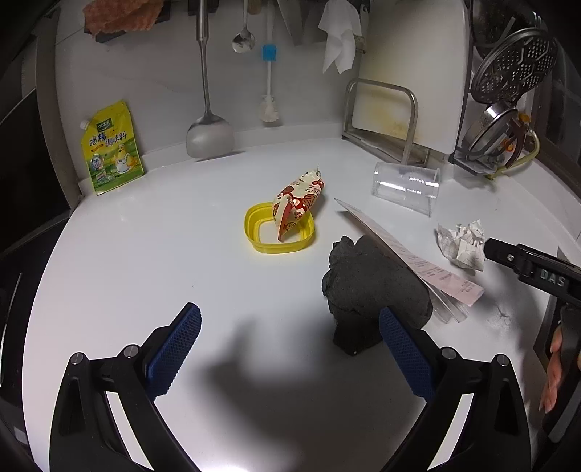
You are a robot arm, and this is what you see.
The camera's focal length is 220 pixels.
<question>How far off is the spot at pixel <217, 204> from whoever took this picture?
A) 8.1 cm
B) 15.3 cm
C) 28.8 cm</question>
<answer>C)</answer>
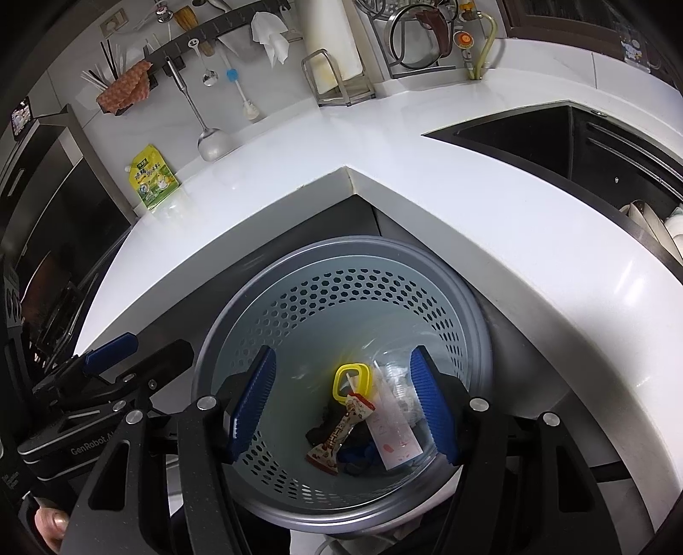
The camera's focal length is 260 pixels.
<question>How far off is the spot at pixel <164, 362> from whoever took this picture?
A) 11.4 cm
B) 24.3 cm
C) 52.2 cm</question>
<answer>A)</answer>
